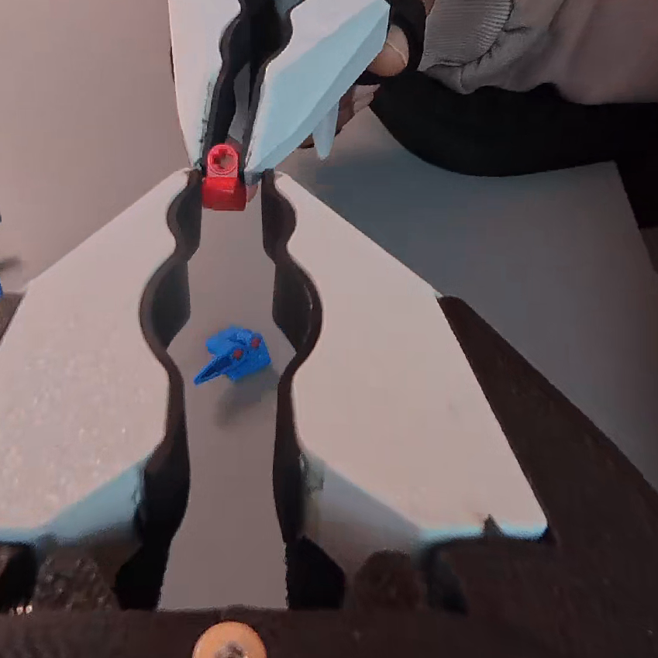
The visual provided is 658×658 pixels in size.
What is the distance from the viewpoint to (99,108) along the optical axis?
29.8cm

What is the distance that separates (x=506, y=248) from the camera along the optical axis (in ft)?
0.975

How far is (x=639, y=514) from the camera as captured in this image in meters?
0.075

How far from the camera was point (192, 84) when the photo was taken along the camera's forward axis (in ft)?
0.487

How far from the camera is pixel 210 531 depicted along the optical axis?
0.198m

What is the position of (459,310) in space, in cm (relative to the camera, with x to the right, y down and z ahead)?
(1.8, -0.4, 9.8)

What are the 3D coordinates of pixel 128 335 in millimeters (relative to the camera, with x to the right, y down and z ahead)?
(-29, 0, 86)

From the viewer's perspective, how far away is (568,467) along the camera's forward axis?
7.8cm

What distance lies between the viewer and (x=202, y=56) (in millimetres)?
151

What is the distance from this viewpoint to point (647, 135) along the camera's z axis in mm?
353

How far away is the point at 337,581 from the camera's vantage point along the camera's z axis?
19.9cm
